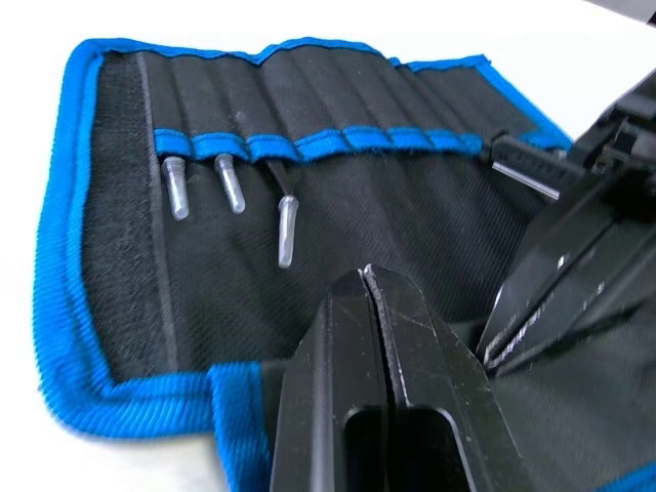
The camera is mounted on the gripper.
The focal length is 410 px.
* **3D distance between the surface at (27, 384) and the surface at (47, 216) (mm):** 45
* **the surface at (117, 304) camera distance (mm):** 96
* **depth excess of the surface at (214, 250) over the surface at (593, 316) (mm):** 20
